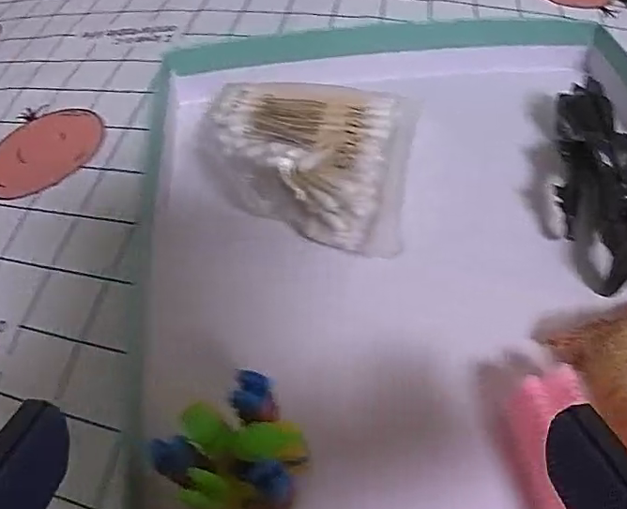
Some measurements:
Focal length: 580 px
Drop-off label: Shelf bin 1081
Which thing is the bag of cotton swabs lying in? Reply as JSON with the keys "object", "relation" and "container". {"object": "bag of cotton swabs", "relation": "in", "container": "white box with a green rim"}
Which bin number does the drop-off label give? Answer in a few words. Shelf bin 1081
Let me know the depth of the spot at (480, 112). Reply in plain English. Somewhere near 260 mm.
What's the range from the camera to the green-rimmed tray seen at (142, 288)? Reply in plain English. Somewhere near 197 mm.
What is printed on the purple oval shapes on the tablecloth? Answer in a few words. The oval is reddish-orange, with a simple face.
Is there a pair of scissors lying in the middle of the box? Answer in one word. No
